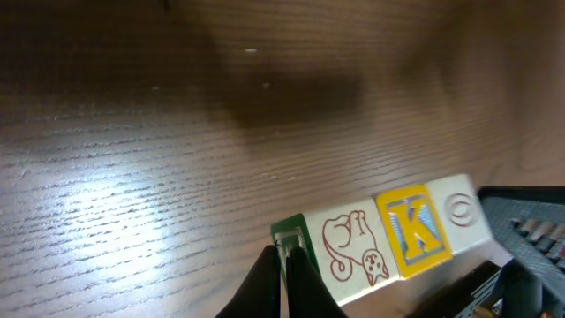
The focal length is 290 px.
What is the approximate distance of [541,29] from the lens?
0.278 m

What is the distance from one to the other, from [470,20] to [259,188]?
0.653 feet

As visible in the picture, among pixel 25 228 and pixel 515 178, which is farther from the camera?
pixel 515 178

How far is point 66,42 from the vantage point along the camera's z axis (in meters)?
0.092

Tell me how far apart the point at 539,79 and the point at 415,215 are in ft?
1.134

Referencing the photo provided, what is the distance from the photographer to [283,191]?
16.8 cm

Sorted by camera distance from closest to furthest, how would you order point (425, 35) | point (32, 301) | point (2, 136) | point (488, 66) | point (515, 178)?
point (2, 136)
point (32, 301)
point (425, 35)
point (488, 66)
point (515, 178)

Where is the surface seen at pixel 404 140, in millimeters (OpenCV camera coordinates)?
(92, -14, 218)

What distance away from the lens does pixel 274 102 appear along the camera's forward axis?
0.143 m

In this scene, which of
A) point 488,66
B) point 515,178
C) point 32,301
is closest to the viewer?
point 32,301

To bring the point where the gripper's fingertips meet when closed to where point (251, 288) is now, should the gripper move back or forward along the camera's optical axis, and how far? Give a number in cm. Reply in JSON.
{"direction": "back", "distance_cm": 3.0}

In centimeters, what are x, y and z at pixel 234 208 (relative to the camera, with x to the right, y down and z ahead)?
(-2.6, 2.6, 15.3)

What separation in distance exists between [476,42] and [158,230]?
262 mm

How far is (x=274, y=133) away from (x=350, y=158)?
0.210 feet

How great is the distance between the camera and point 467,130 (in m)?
0.268

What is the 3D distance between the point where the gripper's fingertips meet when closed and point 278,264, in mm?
15

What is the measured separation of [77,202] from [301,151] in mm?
107

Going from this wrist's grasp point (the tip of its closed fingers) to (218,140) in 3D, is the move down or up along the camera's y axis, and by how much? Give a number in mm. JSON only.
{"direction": "up", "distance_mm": 42}

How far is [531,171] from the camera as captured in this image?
426 mm

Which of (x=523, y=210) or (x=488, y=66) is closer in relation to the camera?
(x=523, y=210)

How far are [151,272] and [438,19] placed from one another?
230 millimetres

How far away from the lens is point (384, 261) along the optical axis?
89 mm

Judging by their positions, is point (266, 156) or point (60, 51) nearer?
point (60, 51)

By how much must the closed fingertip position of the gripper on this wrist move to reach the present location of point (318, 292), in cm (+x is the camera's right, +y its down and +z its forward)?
(0.8, -0.4, -3.2)

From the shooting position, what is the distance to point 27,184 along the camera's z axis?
0.099 metres

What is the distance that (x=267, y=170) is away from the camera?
156mm

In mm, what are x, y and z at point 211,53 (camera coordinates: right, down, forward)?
(-30, -44, 118)
